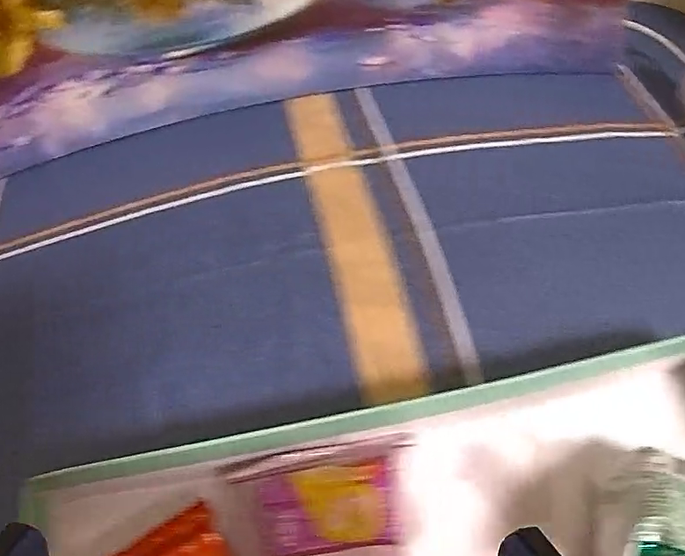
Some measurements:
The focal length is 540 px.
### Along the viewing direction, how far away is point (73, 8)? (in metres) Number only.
0.24

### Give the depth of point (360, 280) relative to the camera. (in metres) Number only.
0.24

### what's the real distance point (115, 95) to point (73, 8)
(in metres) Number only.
0.06

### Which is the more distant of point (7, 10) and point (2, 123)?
point (2, 123)

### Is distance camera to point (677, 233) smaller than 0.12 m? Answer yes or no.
no

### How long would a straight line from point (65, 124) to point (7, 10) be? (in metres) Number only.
0.08

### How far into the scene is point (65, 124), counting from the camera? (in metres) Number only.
0.28

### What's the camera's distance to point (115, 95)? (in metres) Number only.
0.28

